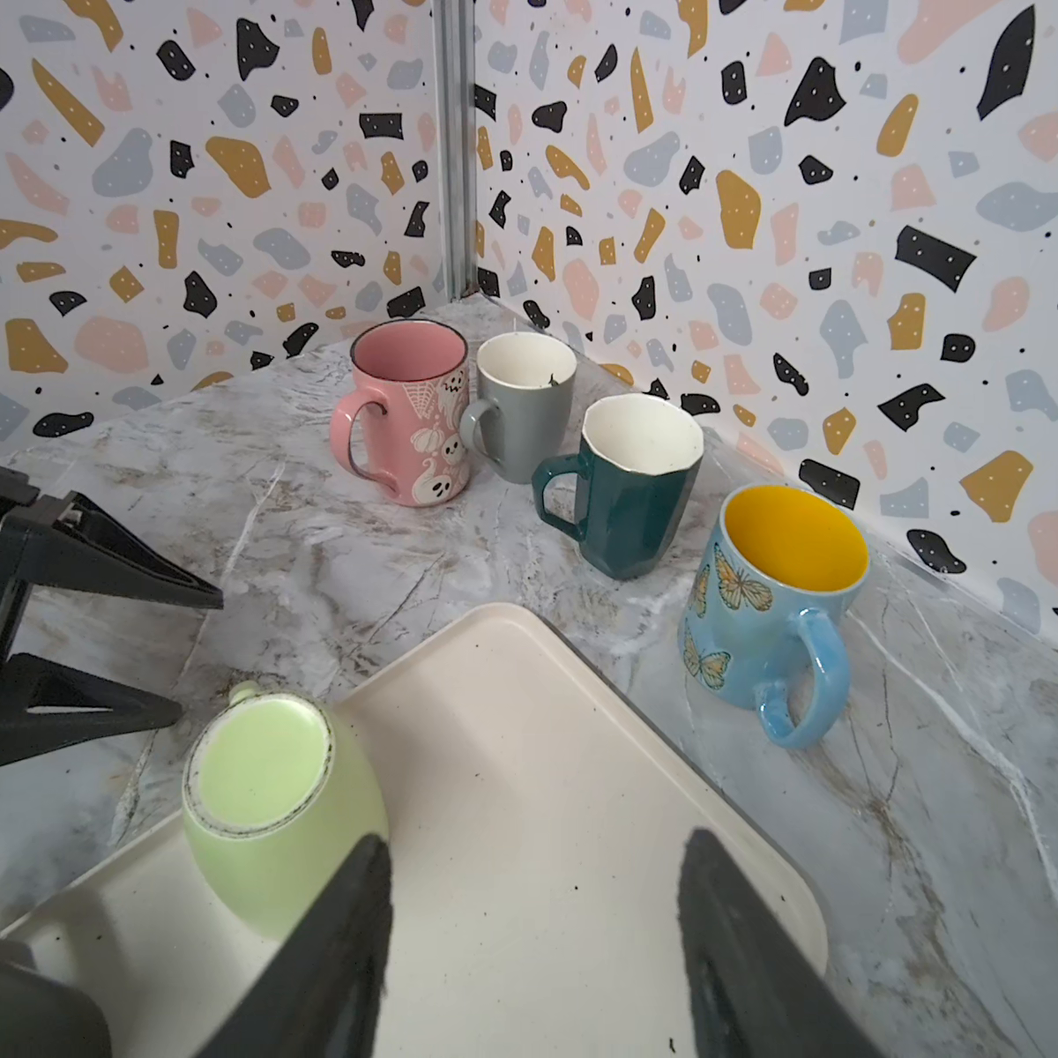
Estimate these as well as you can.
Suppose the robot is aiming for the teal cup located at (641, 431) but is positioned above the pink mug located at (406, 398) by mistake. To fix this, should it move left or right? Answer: Right
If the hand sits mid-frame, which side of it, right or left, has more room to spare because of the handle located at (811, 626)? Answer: Left
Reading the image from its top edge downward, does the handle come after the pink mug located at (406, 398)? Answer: Yes
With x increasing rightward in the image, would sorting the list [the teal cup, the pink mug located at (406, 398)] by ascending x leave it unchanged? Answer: No
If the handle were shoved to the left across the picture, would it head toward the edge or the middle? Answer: The middle
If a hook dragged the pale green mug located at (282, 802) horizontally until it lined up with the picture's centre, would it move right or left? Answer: Right
